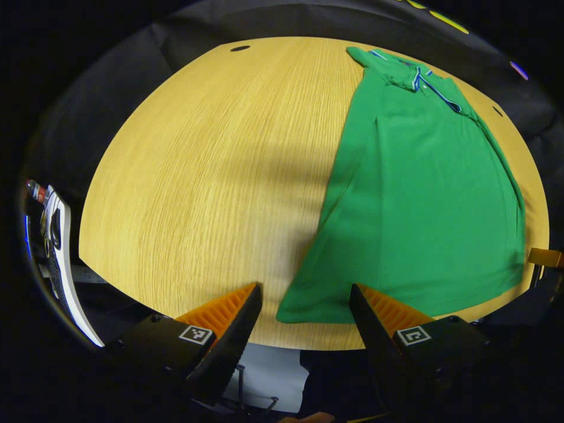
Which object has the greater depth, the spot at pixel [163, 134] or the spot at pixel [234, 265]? The spot at pixel [163, 134].
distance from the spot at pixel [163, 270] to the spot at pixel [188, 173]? 0.122 m.
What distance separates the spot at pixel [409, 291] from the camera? 0.126 m.
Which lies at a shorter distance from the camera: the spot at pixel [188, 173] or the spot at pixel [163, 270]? The spot at pixel [163, 270].
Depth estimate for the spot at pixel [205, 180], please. 0.182 m.
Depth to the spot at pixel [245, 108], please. 0.209 m.
